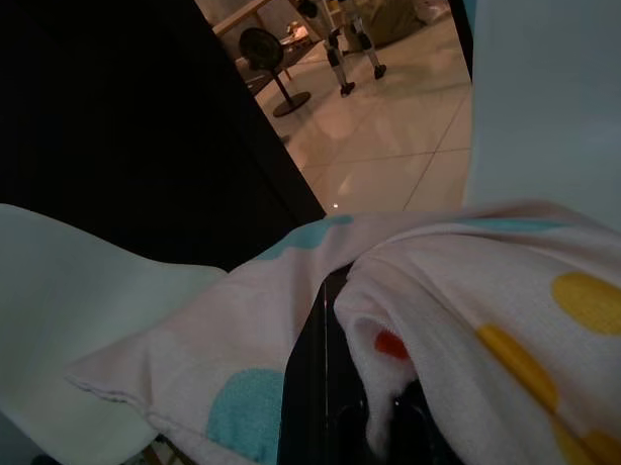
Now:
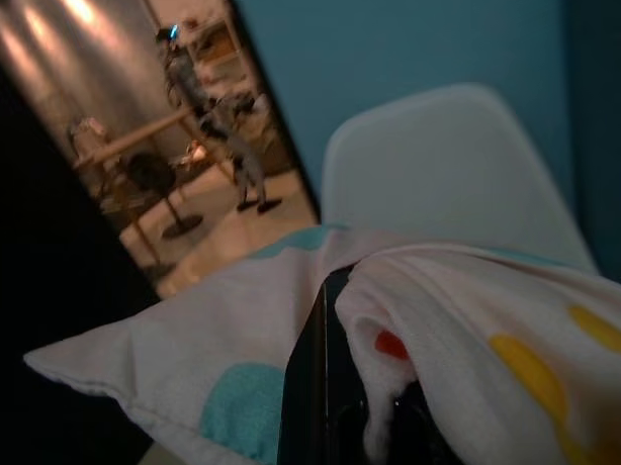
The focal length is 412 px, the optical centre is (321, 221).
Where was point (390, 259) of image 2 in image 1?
on the gripper
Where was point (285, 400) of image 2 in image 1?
on the gripper
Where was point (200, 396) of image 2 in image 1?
on the gripper
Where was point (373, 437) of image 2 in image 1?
on the gripper
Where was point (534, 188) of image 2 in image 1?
out of view
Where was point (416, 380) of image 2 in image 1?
on the gripper
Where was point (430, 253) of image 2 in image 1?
on the gripper
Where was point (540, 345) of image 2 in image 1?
on the gripper
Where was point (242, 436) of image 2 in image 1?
on the gripper
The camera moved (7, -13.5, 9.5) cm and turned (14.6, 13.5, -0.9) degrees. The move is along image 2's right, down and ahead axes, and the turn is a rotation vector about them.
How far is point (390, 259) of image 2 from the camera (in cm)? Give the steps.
Same point in image 1: it moves with the camera, so can't triangulate
Depth: about 8.7 cm
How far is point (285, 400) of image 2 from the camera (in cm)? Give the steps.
Same point in image 1: it moves with the camera, so can't triangulate
Depth: about 6.5 cm
